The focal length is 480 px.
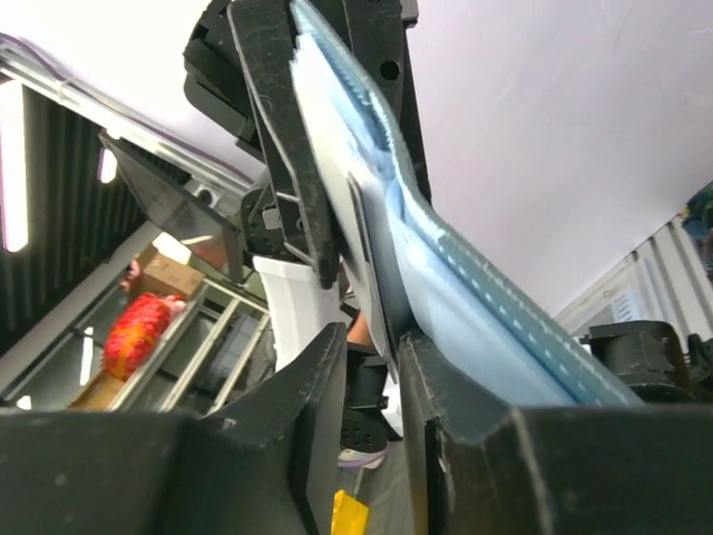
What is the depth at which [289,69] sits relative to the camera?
0.595 ft

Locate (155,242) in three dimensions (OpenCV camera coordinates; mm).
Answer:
(-1795, -224, 4405)

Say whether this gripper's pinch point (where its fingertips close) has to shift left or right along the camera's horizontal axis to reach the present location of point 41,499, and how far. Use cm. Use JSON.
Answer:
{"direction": "left", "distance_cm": 2.4}

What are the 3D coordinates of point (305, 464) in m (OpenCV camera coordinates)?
(-0.007, 0.027, 0.067)

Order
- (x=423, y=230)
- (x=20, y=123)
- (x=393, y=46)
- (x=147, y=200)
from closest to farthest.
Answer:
(x=423, y=230)
(x=393, y=46)
(x=147, y=200)
(x=20, y=123)

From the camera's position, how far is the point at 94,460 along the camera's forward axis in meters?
0.033

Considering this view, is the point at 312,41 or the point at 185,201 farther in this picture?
the point at 185,201

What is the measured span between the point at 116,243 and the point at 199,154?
13.417ft

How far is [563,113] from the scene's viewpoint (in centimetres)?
56.7

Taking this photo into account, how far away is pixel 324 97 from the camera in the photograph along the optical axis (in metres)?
0.128

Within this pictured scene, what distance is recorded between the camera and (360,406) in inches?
18.08

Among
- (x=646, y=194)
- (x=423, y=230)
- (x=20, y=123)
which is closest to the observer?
(x=423, y=230)

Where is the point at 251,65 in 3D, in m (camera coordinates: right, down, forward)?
(-0.039, -0.075, 0.182)

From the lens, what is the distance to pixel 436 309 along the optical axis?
0.118 metres

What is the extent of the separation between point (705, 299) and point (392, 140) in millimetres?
538

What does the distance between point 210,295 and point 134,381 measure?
1.107m

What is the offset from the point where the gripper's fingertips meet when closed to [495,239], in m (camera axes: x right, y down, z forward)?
(0.202, -0.062, 0.555)

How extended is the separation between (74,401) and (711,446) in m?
4.345

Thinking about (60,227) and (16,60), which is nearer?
(16,60)

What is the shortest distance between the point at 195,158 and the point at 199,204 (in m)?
0.152

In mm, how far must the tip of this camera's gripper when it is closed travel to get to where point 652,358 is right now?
307

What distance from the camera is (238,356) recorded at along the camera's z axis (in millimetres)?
4303

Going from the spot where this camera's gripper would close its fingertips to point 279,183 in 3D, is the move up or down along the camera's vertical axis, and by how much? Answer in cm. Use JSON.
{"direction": "up", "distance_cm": 5.5}

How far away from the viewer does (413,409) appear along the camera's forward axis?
9.3 centimetres

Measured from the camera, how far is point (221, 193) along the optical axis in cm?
73.8

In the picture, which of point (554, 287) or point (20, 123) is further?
point (20, 123)

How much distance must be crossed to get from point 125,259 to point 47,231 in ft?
3.070
